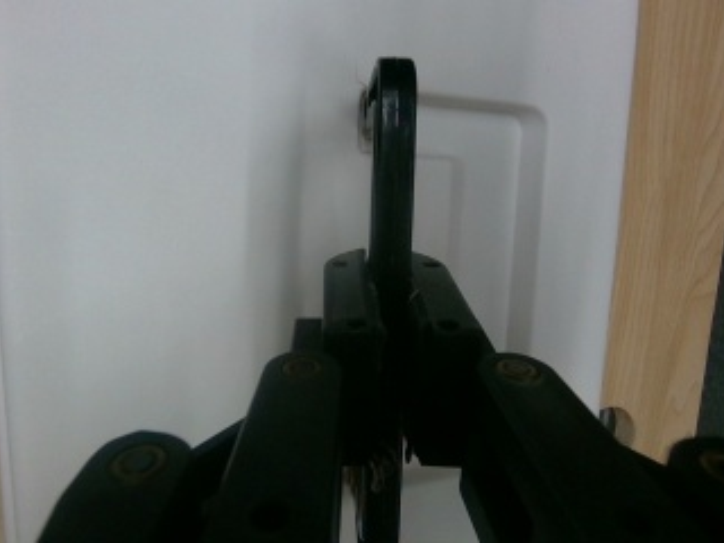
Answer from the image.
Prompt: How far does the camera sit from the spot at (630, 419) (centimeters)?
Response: 37.6

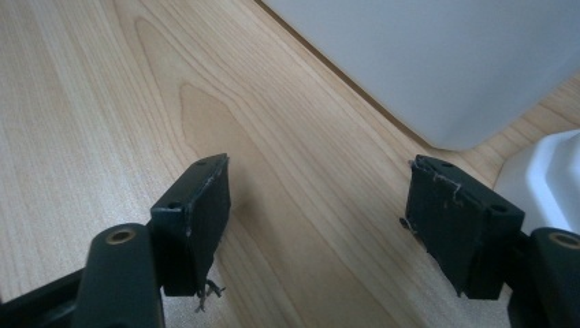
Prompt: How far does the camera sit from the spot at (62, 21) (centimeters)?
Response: 15.9

